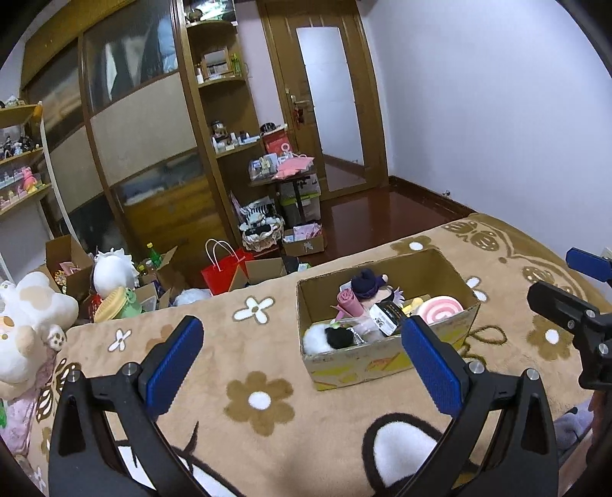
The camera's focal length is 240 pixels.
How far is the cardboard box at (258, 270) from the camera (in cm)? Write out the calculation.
True size ≈ 21.3 cm
Opposite edges: (234, 277), (283, 263)
Apparent size = √((283 − 234)² + (277 − 263)²) = 51 px
Depth = focal length × true size / apparent size = 240 × 21.3 / 51 = 100.2 cm
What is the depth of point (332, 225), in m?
1.732
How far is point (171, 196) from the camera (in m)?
1.288
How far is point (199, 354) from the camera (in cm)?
39.9
